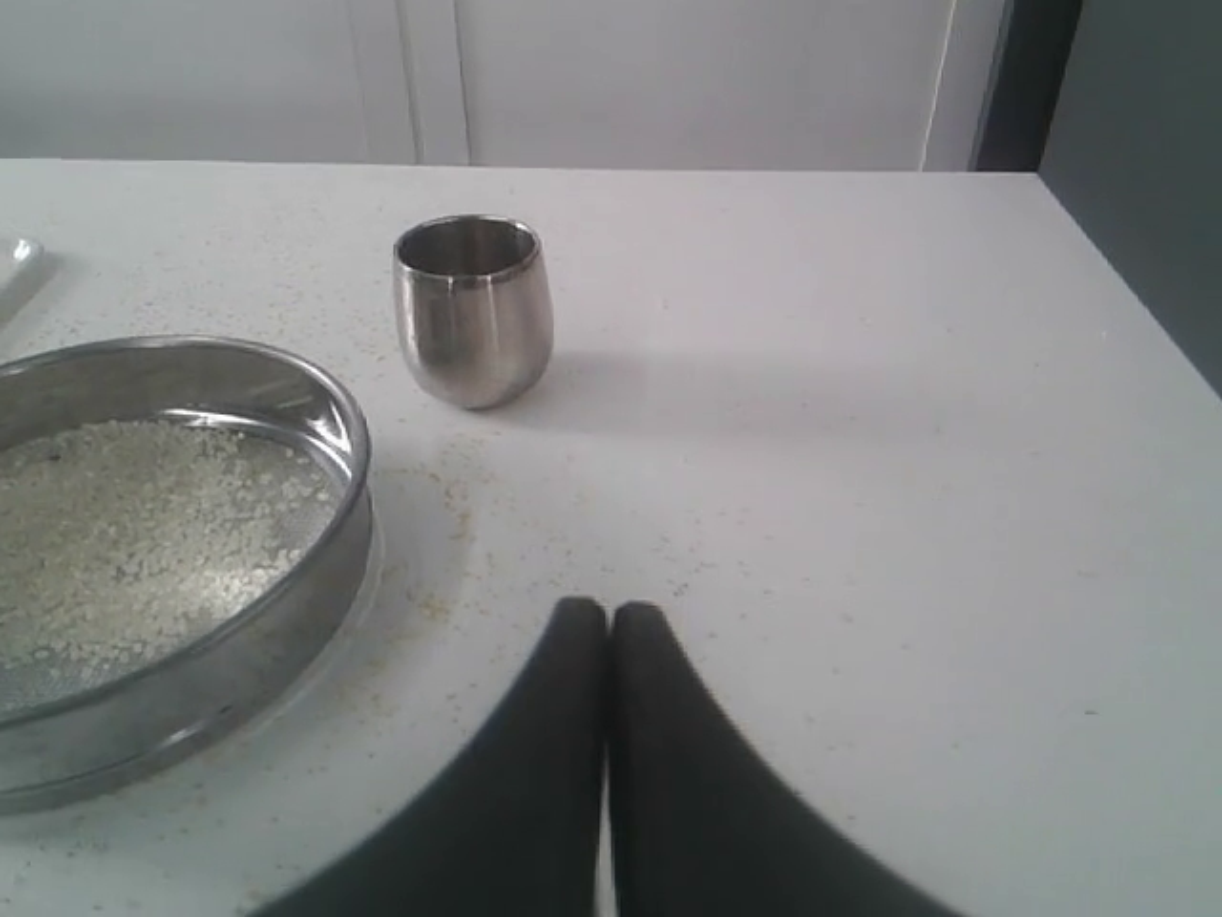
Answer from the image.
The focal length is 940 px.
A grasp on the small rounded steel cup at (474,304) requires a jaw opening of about 0.071 metres.
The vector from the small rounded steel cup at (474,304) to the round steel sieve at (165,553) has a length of 0.161 metres.
